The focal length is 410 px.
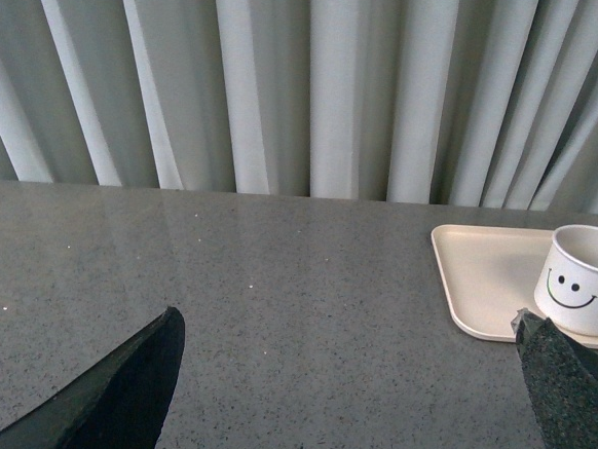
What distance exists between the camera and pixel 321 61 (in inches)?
22.67

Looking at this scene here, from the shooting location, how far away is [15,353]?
400 mm

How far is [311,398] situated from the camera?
351mm

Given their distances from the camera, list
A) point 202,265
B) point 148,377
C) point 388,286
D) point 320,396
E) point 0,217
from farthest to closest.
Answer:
point 0,217 → point 202,265 → point 388,286 → point 320,396 → point 148,377

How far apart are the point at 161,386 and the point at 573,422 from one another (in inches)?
3.29

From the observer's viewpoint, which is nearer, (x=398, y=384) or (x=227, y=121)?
(x=398, y=384)

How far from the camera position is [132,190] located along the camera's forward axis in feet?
2.414

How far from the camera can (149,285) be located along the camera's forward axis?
49.4 centimetres

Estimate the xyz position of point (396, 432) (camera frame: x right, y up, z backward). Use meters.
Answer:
(0.078, -0.167, -0.322)

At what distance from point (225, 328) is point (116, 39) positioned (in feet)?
1.535

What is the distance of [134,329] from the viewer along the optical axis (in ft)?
1.404

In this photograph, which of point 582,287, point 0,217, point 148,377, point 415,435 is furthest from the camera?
point 0,217

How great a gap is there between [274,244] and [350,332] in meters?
0.197

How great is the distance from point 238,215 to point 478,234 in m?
0.363

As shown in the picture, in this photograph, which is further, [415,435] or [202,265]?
[202,265]

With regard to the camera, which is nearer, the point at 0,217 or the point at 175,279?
the point at 175,279

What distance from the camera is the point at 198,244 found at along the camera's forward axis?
22.69 inches

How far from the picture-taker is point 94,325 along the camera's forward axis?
434 mm

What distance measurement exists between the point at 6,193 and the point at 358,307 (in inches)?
25.99

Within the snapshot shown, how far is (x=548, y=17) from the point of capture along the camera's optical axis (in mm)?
506

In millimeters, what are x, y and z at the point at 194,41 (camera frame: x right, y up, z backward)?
(-152, 267, -609)

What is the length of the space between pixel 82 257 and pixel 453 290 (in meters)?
0.479

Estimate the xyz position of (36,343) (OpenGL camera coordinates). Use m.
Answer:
(-0.264, -0.120, -0.412)
